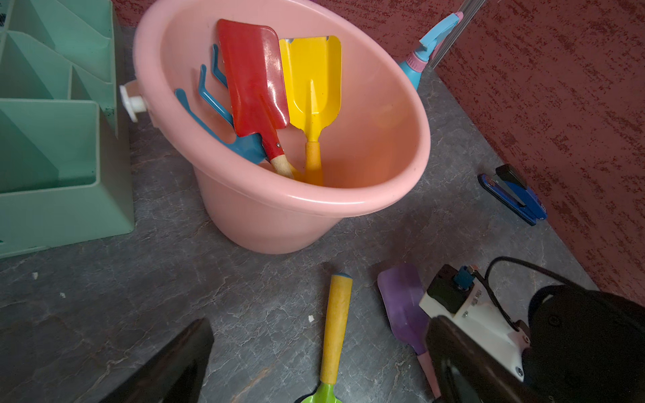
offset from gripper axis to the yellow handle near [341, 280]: right: 25mm, down: 106mm
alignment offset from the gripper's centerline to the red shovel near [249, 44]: left: 65mm, up: 114mm
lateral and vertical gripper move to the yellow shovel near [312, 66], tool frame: left: 8mm, up: 98mm
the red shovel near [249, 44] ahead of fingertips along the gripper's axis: 186mm
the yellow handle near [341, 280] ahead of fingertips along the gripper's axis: 130mm
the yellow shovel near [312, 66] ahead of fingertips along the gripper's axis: 219mm
